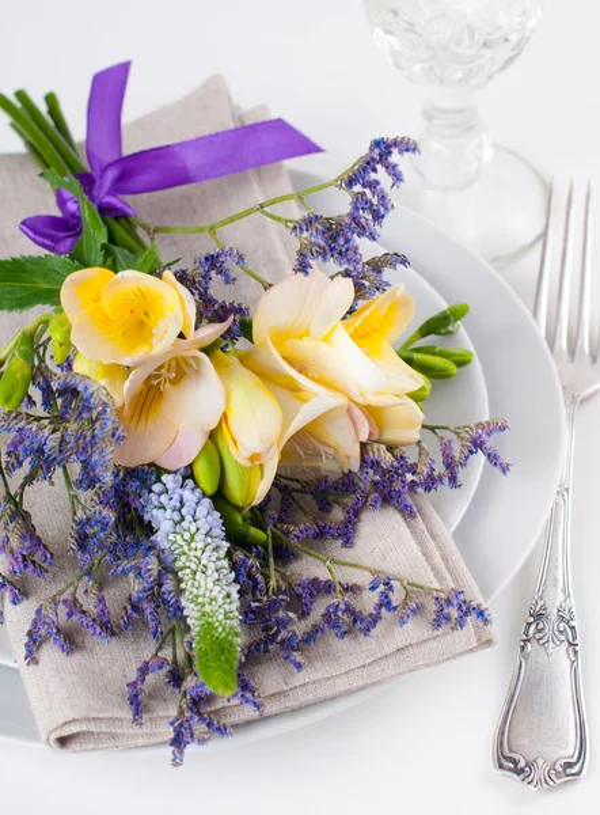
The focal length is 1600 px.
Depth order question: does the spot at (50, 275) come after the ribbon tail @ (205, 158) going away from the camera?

no

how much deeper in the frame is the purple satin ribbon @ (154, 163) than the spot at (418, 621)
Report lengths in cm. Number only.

12.3

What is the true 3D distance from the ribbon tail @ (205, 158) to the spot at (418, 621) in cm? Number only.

21.4

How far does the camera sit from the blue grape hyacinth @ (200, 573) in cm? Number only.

44.8

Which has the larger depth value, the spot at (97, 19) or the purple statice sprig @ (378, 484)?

spot at (97, 19)

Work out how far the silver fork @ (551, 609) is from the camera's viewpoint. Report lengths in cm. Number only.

51.8

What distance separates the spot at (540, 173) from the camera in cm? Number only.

68.6

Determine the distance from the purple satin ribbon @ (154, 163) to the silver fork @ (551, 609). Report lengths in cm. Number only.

22.3

